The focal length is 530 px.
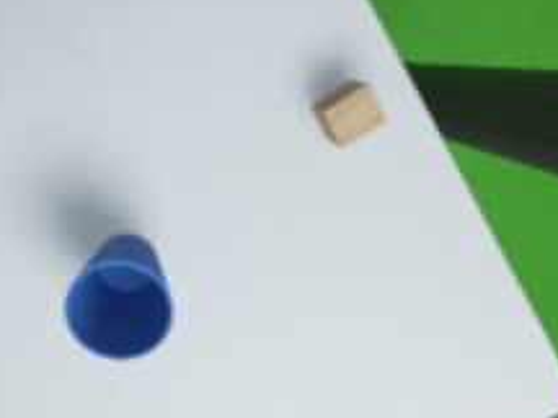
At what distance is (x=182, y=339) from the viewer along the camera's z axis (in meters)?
0.467

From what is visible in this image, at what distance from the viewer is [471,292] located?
505 mm

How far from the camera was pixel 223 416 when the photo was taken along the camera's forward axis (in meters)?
0.497

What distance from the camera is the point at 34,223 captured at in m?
0.413

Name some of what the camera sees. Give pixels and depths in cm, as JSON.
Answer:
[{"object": "block", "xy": [350, 112], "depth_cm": 40.1}, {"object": "cup", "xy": [120, 300], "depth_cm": 42.5}]

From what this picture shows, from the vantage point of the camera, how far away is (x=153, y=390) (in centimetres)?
47.6
